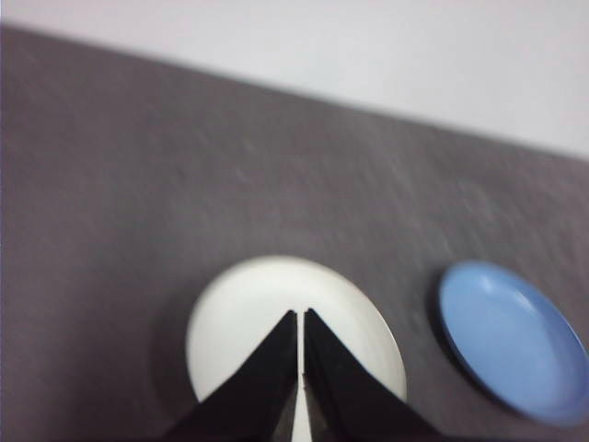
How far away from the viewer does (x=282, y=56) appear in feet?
2.223

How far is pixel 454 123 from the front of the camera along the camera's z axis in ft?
2.844

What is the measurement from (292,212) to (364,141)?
0.258 meters

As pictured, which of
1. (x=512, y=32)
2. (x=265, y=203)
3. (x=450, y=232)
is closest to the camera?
(x=265, y=203)

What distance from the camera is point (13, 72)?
529mm

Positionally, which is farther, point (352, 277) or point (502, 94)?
point (502, 94)

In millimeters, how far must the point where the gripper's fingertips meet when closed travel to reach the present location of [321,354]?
30

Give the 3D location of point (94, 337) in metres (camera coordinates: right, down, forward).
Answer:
(-0.170, 0.095, 0.344)

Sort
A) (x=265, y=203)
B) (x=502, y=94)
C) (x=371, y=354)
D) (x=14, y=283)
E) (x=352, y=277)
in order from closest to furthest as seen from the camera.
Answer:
(x=14, y=283)
(x=371, y=354)
(x=352, y=277)
(x=265, y=203)
(x=502, y=94)

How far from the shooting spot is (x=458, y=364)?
460 millimetres

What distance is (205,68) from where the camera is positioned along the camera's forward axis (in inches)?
26.26

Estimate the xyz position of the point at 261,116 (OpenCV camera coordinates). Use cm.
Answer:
(-6.3, -16.7, 66.4)

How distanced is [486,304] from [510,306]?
4.0 centimetres

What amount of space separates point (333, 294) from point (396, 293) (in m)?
0.095

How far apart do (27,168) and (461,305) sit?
0.514 meters

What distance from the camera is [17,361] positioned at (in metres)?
0.313

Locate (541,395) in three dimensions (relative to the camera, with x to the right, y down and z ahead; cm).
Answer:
(26.6, 19.3, 46.4)

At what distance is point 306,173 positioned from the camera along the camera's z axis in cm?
59.9

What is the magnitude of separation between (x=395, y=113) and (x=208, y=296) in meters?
0.580

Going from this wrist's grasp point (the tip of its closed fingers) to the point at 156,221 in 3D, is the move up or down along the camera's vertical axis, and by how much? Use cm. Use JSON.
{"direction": "up", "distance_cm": 3.0}

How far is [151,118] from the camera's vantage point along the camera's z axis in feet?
1.847

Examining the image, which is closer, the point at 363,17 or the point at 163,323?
the point at 163,323

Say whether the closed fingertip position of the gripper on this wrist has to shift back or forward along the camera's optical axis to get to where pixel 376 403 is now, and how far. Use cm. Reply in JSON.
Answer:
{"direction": "back", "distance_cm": 4.8}

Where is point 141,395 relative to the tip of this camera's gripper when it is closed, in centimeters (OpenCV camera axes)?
(-12.6, 10.6, 20.4)

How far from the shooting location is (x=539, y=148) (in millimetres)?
985

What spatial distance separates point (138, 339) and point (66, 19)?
472 millimetres

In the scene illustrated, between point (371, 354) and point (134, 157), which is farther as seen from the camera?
point (134, 157)
